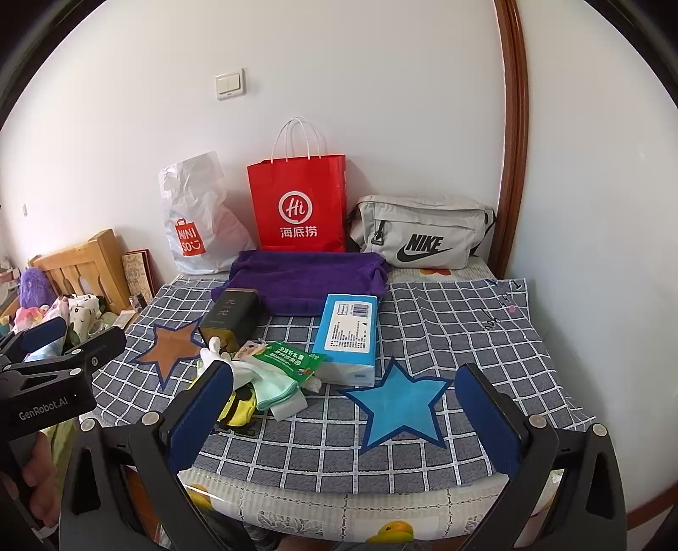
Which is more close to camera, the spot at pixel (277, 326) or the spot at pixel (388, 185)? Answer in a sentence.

That's the spot at pixel (277, 326).

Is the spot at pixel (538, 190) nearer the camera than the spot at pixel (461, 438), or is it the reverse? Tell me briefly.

The spot at pixel (461, 438), by the look of it.

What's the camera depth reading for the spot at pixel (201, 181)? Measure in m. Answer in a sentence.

I'd estimate 0.512 m.

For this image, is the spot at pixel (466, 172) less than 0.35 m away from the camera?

no

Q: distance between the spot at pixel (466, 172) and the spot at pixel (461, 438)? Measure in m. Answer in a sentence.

My estimate is 0.687 m.

